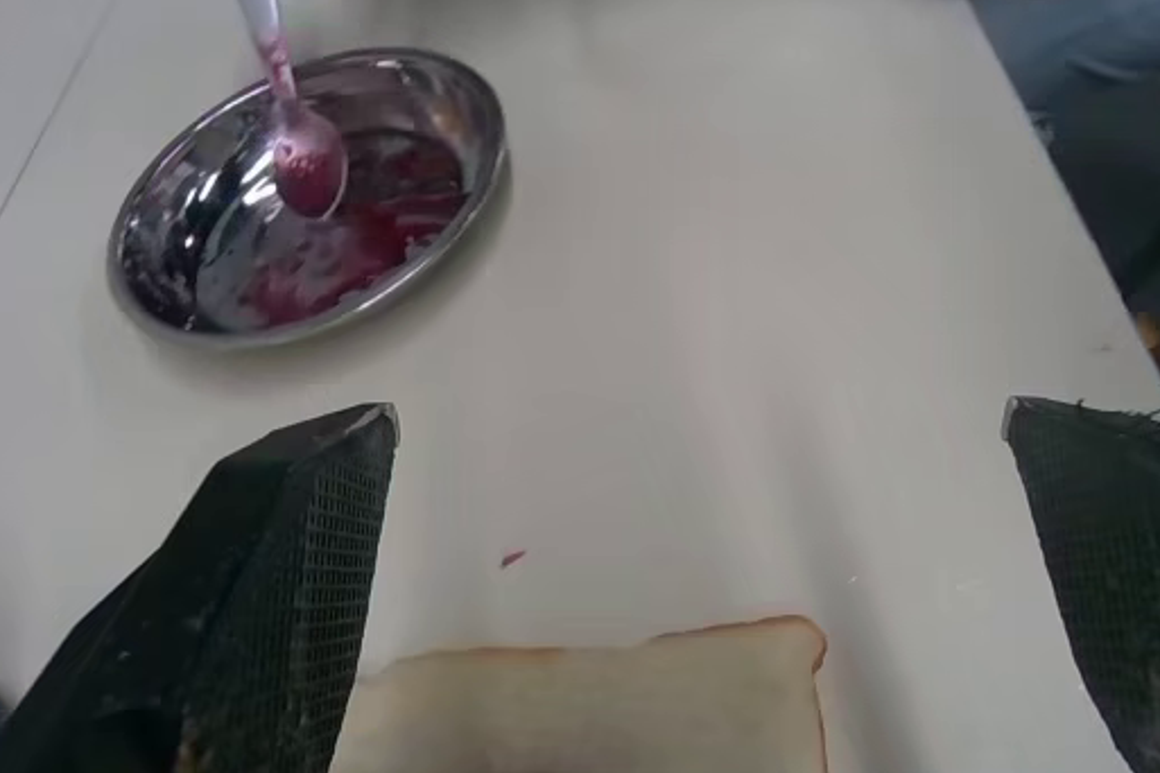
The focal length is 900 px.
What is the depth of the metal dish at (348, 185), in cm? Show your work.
Real span ≈ 13.7 cm
Endpoints: (110, 279), (503, 124)
Apparent span = √((503 - 110)² + (279 - 124)²) = 422 px
Depth = focal length × real span / apparent span = 900 × 13.7 / 422 = 29.2 cm
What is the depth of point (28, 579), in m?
0.256
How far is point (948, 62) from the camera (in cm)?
30.9
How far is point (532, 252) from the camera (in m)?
0.292
